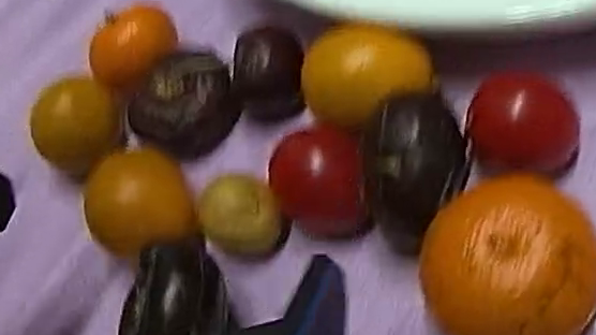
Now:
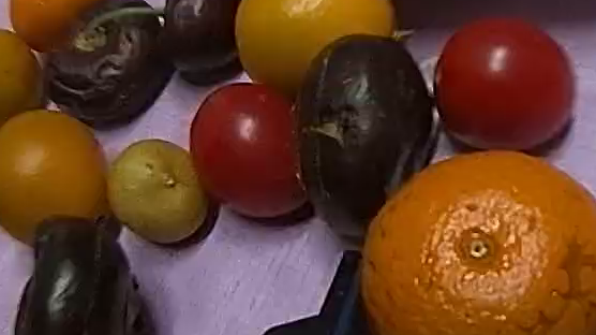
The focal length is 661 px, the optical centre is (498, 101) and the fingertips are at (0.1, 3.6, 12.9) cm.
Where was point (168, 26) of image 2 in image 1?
[240, 77]
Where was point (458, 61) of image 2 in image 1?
[485, 107]
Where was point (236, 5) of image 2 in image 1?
[300, 62]
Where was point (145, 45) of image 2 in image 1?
[218, 91]
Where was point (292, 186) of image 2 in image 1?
[355, 208]
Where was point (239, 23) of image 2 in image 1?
[305, 78]
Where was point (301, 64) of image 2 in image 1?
[361, 113]
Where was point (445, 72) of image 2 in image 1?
[475, 115]
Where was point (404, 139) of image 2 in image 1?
[446, 171]
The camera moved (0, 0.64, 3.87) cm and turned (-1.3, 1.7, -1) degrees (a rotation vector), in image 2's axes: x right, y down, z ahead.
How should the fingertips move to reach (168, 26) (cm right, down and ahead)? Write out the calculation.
Same point in image 1: (240, 77)
Lens distortion: too large to triangulate
Depth by eye ≈ 16.6 cm
Right of the camera ≈ -9.1 cm
Down from the camera ≈ -2.1 cm
From the fingertips = (right, down, depth) - fingertips = (-9.1, -2.1, 16.6) - (0.1, 3.6, 12.9) = (-9.2, -5.7, 3.7) cm
Would closing now pinch that exact spot? no
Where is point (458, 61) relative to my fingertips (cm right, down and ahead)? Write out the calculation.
Same point in image 1: (485, 107)
Lens distortion: small
With the camera's turn undone = (485, 107) rotated by (1.3, -1.7, 1) degrees = (465, 92)
Disparity in y = 92 - 61 = 31 px
Pixels from centre = 92 - 101 = -9 px
Depth = (focal length × move down - pixels from centre × move ahead) / disparity = (661 × 0.64 - (-9) × 3.87) / 31 = (423.04 - (-34.83)) / 31 = 457.87 / 31 = 14.8 cm
Right of the camera = (x - centre x) × depth / focal length = (458 - 498) × 14.8 / 661 = -0.9 cm
Down from the camera = (y - centre y) × depth / focal length = (61 - 101) × 14.8 / 661 = -0.9 cm
From the fingertips = (right, down, depth) - fingertips = (-0.9, -0.9, 14.8) - (0.1, 3.6, 12.9) = (-1.0, -4.5, 1.9) cm
Would closing now pinch that exact spot? no
